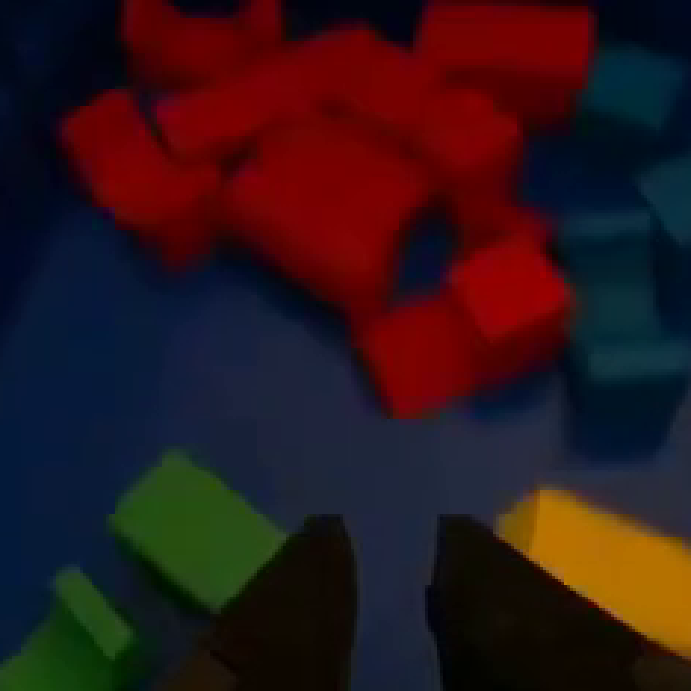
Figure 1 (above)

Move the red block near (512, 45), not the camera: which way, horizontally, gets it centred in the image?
left

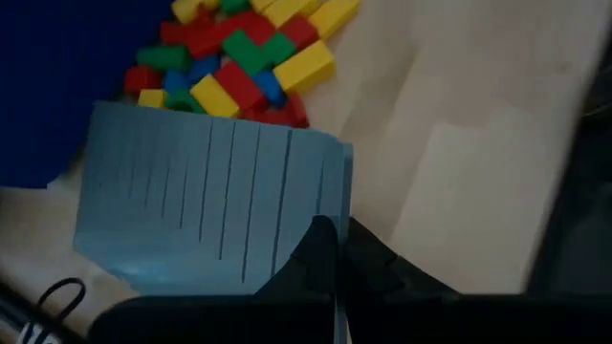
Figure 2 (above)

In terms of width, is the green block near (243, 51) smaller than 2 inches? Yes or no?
yes

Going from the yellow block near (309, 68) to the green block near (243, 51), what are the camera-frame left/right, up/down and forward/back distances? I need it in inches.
left: 2.9, up: 1.0 and forward: 0.7

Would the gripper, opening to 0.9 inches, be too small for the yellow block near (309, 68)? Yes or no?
yes

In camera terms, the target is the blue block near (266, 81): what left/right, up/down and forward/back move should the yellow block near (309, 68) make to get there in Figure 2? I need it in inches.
left: 1.8, down: 0.5 and forward: 0.3

